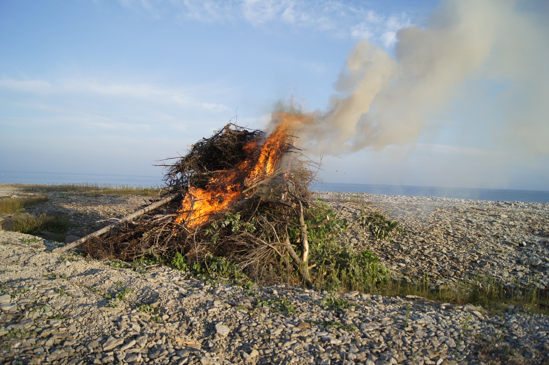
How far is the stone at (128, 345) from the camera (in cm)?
380.0
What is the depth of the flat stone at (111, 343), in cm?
382.0
